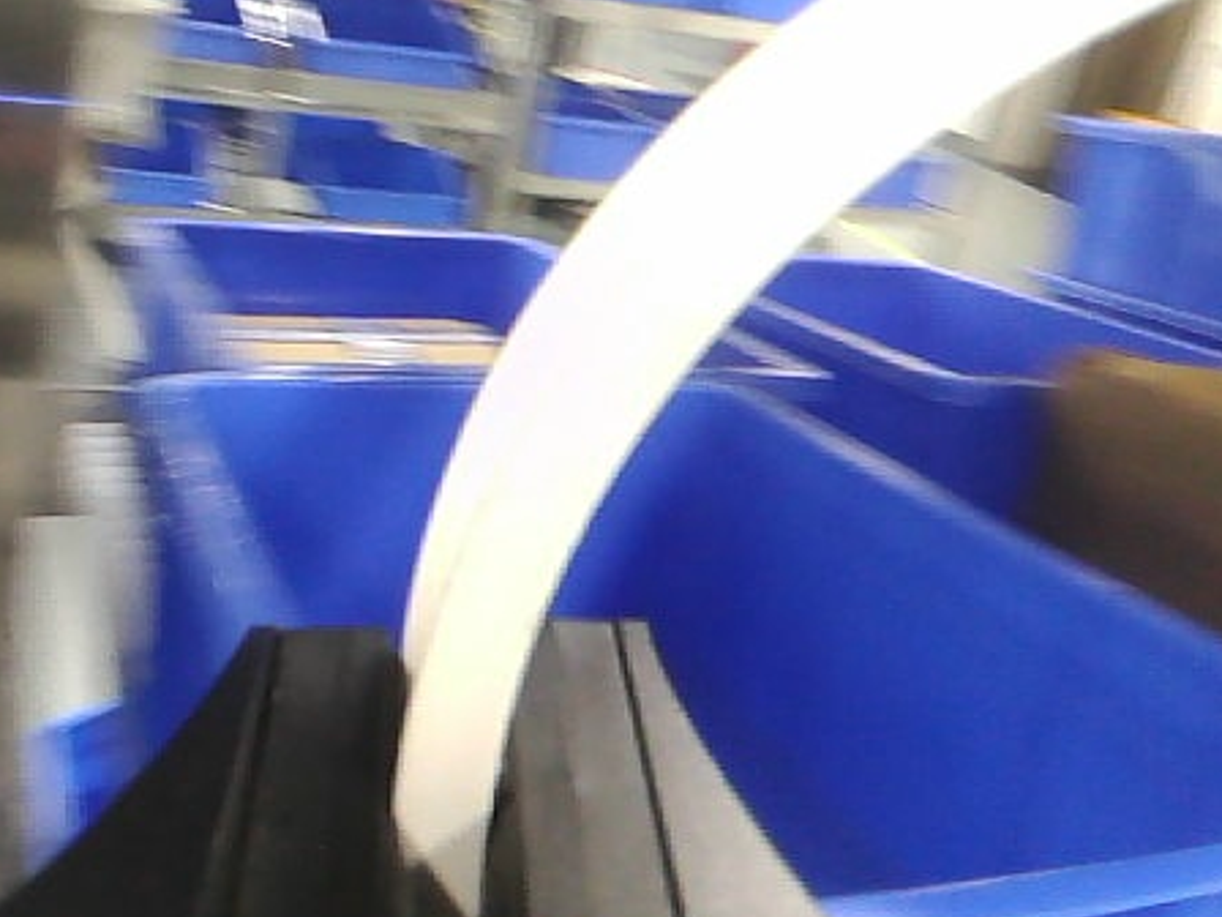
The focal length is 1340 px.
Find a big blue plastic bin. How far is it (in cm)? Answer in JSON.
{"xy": [1198, 225], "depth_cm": 124.1}
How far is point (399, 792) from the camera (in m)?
0.099
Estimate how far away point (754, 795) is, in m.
0.650
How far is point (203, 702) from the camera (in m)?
0.110
